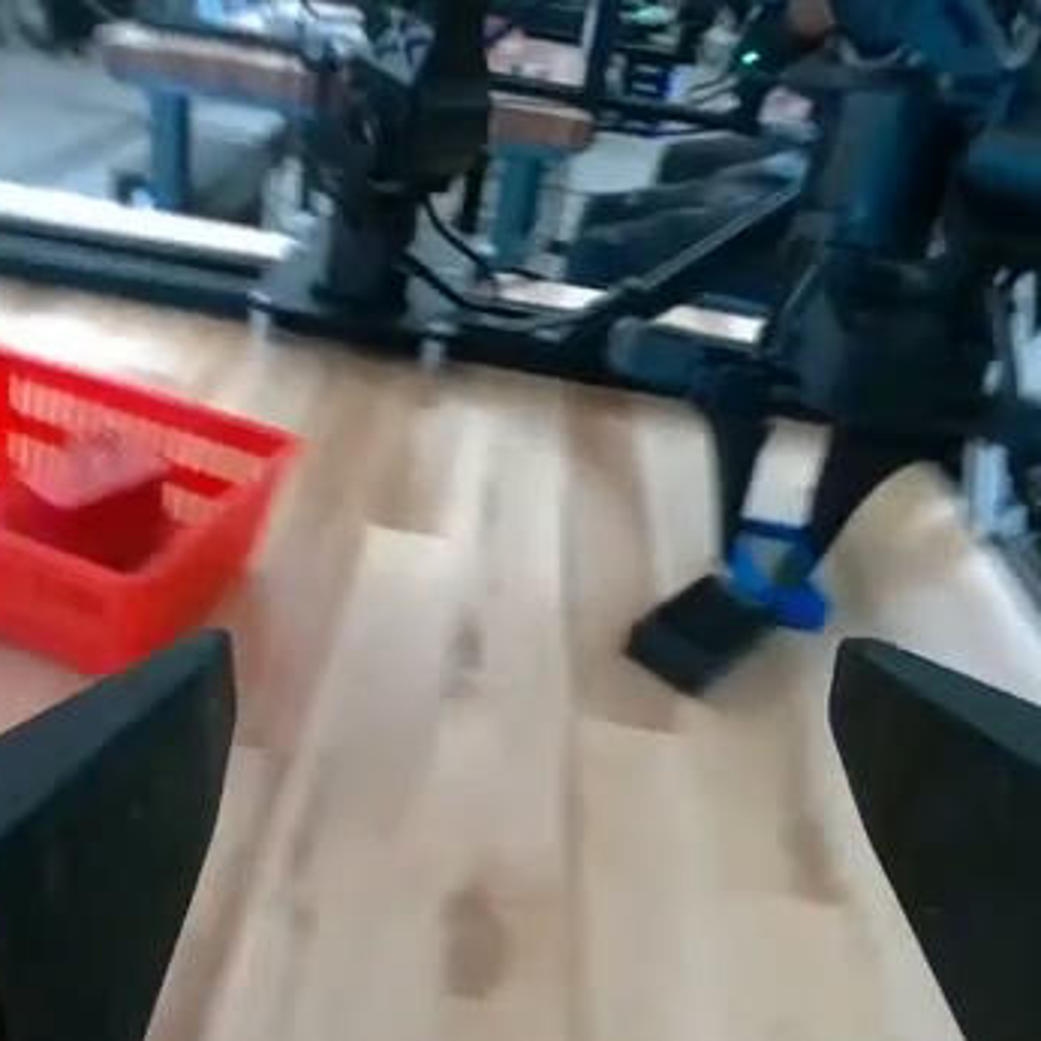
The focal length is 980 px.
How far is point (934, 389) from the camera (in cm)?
35.2
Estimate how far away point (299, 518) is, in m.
0.44
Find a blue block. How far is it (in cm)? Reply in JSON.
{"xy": [795, 603], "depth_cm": 41.9}
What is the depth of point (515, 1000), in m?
0.26
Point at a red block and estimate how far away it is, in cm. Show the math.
Pixel: (82, 503)
Edge pixels: (32, 472), (165, 521)
Size in pixels = √((165 − 32)² + (521 − 472)²) = 142 px
Physical size ≈ 4.8 cm
Distance = focal length × physical size ÷ size in pixels = 980 × 4.8 ÷ 142 = 33.1 cm
